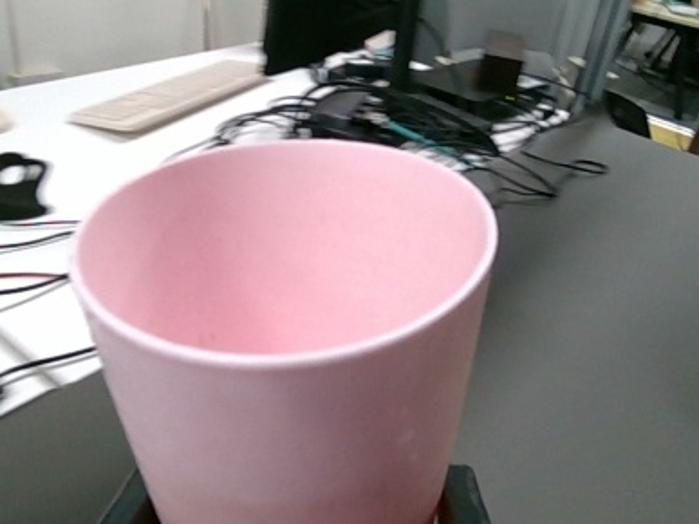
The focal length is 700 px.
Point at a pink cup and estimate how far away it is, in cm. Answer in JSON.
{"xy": [280, 293], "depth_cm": 15.8}
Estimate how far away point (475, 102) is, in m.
1.27
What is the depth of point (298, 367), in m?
0.09
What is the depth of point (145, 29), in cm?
254.9
